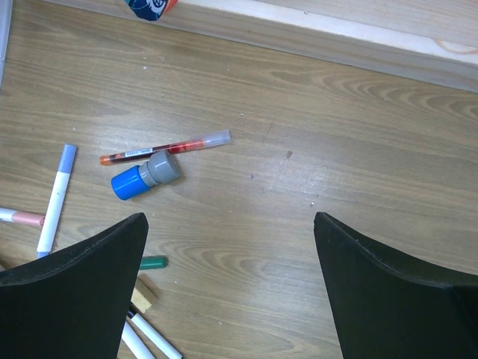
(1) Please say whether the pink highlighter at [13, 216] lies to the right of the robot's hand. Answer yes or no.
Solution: no
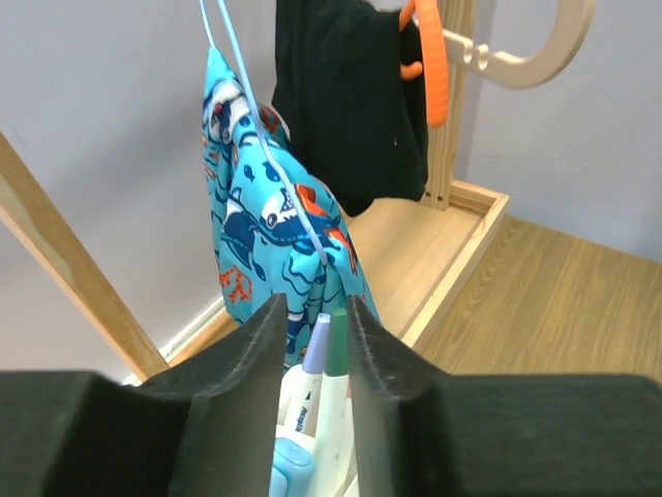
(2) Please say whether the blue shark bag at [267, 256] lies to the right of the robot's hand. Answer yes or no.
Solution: no
